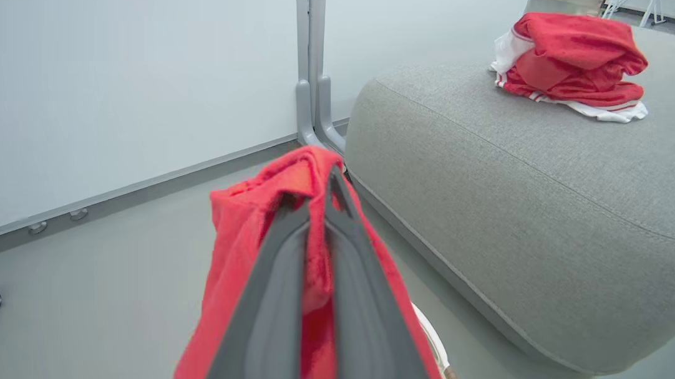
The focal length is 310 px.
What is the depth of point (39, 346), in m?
0.492
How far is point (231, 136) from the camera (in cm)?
77.9
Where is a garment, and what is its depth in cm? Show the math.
Pixel: (566, 55)
Endpoints: (566, 105), (581, 15)
Size in pixels = √((581 − 566)² + (105 − 15)²) = 91 px
Actual size ≈ 11.8 cm
Distance from the camera = focal length × actual size ÷ size in pixels = 310 × 11.8 ÷ 91 = 40.2 cm
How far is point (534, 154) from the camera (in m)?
0.383
